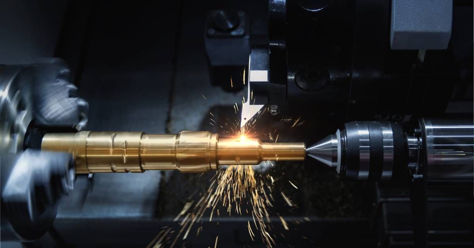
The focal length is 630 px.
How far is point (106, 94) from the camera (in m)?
0.865
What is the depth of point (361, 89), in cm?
63.3
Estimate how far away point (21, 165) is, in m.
0.582
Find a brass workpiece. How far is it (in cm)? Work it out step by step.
Pixel: (164, 151)
Opposite edges: (41, 148), (305, 153)
Apparent span = √((305 - 41)² + (153 - 148)²) = 264 px
Real span ≈ 26.0 cm
Depth = focal length × real span / apparent span = 630 × 26.0 / 264 = 62.0 cm
